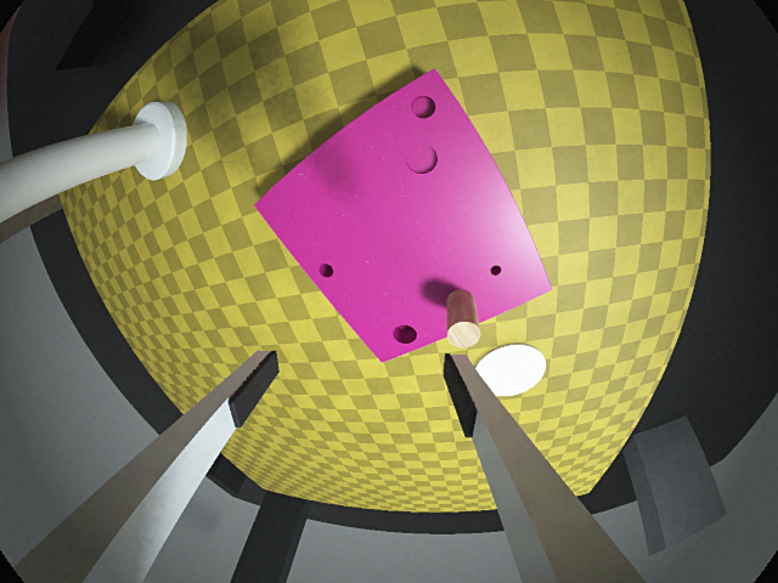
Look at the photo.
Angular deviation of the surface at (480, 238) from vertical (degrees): 90°
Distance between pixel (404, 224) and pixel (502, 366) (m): 0.201 m
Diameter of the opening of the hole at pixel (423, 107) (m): 0.016 m
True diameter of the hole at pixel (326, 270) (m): 0.013 m
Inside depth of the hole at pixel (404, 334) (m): 0.019 m
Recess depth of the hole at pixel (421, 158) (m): 0.005 m
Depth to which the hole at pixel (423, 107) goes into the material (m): 0.011 m
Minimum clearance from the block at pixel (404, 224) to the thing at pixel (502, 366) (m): 0.064 m
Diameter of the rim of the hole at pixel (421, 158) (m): 0.022 m
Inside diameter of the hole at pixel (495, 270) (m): 0.009 m
